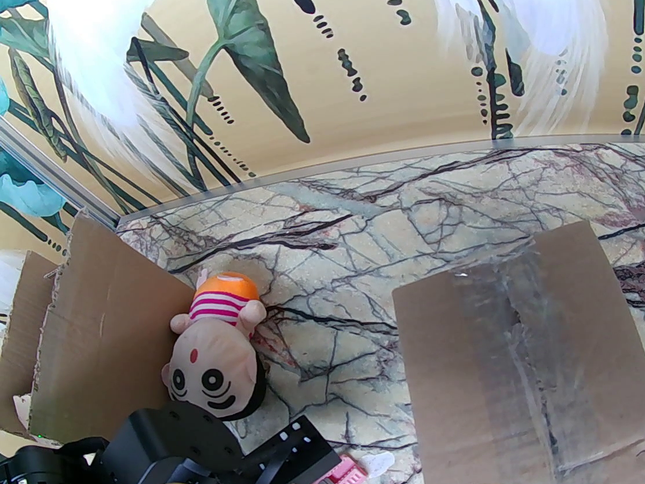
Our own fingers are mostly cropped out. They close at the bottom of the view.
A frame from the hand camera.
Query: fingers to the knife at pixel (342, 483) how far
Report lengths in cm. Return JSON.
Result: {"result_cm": 28.0}
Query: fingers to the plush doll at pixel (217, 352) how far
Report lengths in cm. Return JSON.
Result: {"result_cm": 29.7}
